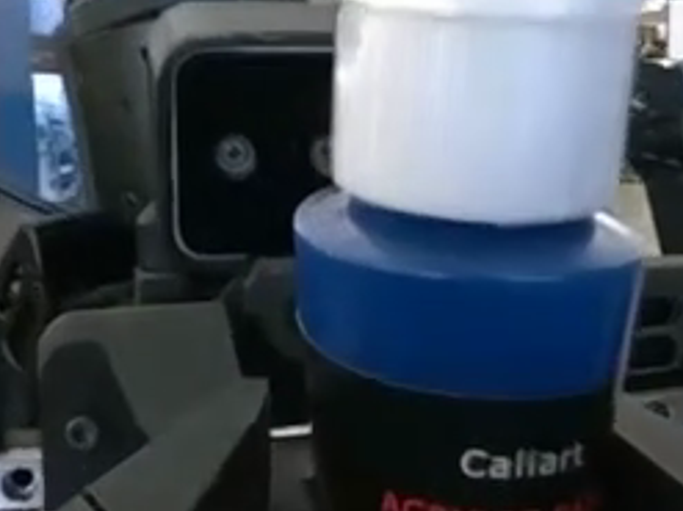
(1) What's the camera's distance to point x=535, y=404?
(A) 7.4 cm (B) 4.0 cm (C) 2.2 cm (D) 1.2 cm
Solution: A
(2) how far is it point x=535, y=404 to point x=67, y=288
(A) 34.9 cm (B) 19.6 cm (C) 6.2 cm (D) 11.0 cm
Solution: B
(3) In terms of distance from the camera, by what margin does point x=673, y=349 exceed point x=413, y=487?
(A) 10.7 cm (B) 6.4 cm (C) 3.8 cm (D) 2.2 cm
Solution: A
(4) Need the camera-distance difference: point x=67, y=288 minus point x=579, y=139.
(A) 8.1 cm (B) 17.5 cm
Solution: B
